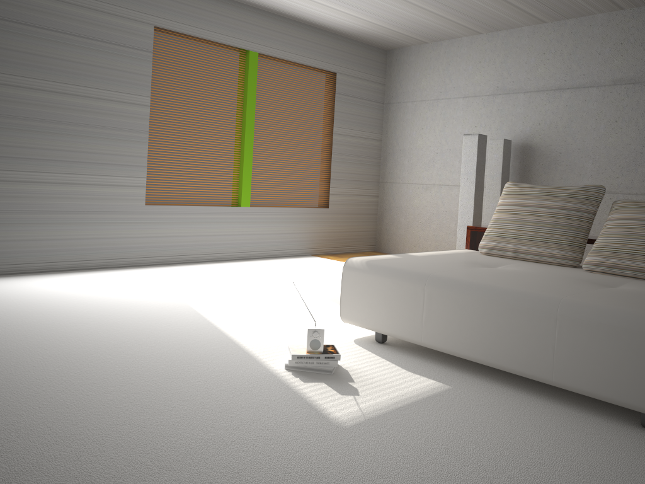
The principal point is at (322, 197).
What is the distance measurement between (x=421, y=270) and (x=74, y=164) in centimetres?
378

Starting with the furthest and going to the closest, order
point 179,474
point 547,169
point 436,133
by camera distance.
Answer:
point 436,133, point 547,169, point 179,474

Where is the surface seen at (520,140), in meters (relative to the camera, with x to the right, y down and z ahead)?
(2.51, -0.72, 7.06)

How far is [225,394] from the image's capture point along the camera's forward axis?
2590 mm

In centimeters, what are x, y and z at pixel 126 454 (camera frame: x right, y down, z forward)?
(-70, 92, 199)

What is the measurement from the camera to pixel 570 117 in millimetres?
6611

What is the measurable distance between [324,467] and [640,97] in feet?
18.8

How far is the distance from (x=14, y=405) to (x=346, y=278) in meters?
2.01

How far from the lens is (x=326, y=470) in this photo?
196cm

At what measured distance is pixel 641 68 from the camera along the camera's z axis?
6.08m

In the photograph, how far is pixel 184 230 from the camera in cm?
639

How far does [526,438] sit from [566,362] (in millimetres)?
508

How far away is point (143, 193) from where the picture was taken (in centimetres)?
601

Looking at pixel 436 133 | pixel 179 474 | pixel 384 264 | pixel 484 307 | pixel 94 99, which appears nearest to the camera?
pixel 179 474

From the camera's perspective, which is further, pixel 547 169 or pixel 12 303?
pixel 547 169

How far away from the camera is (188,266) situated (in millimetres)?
6236

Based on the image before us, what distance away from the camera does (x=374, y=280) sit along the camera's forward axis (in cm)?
352

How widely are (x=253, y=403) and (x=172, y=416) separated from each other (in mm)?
367

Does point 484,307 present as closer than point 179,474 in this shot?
No

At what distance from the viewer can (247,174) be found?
6.96m

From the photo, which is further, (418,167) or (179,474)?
(418,167)

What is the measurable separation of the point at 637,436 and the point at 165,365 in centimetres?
225

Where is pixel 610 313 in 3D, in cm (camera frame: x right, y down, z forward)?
(131, 53, 254)
